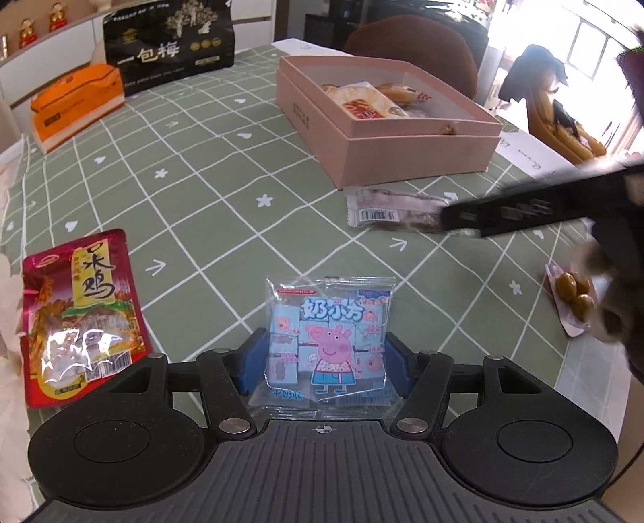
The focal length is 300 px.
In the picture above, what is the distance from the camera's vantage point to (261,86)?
385 mm

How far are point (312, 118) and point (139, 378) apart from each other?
0.26 meters

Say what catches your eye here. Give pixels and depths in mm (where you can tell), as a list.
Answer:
- orange carton [77, 109]
- pale blue cartoon-pig packet [328, 342]: 145 mm
- red pouch [81, 318]: 142 mm
- green checked tablecloth [193, 169]: 252 mm
- open box [419, 149]: 245 mm

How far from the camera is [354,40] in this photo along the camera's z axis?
0.91 metres

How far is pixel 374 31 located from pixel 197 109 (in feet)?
3.05

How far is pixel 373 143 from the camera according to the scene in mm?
222

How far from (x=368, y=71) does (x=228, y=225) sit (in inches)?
12.14

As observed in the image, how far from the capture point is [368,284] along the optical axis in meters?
0.17

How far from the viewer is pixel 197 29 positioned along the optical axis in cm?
36.9

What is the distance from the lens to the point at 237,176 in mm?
249

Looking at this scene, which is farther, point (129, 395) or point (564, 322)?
point (564, 322)

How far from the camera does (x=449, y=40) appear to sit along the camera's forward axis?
29.08 inches

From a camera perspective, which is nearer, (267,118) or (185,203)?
(185,203)

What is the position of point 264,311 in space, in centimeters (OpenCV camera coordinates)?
(-3.5, 2.7, 17.7)

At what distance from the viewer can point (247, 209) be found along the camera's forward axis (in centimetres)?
22.6

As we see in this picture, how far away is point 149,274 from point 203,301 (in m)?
0.05

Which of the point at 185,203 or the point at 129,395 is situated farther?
the point at 185,203

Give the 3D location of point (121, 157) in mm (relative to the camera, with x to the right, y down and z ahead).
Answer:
(-219, -119, 259)
